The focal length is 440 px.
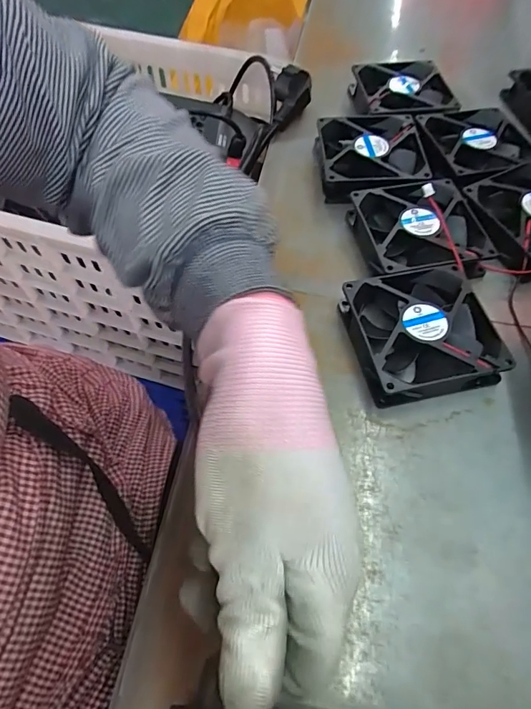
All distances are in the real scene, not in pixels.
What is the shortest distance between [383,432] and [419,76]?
39.5cm

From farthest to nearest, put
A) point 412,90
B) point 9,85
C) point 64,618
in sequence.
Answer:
point 412,90, point 64,618, point 9,85

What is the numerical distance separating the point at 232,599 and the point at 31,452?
0.19 meters

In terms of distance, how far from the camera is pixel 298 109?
0.47 m

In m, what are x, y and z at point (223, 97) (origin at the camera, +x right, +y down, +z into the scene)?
(-0.069, -0.422, 0.731)

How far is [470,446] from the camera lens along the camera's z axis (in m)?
0.29

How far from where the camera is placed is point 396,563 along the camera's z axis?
0.826ft

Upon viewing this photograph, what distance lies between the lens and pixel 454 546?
0.26 meters

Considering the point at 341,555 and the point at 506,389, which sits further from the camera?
the point at 506,389

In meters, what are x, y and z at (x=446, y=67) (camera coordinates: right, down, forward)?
(0.228, -0.360, 0.558)

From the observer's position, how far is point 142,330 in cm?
63.6

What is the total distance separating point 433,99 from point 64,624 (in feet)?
1.84

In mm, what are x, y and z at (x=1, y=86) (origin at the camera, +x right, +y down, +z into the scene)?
(-119, -121, 200)

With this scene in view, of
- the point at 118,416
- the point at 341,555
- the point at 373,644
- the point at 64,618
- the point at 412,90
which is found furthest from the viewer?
the point at 412,90

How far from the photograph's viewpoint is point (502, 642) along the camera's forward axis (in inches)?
9.09

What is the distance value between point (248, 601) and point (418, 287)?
0.26 meters

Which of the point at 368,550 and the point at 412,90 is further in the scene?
the point at 412,90

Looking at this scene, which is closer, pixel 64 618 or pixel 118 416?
pixel 64 618

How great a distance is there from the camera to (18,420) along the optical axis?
293 mm

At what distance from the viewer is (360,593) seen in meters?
0.24

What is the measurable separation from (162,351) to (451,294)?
447 mm

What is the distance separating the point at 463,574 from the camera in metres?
0.25

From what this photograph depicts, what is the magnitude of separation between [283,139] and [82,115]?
280mm
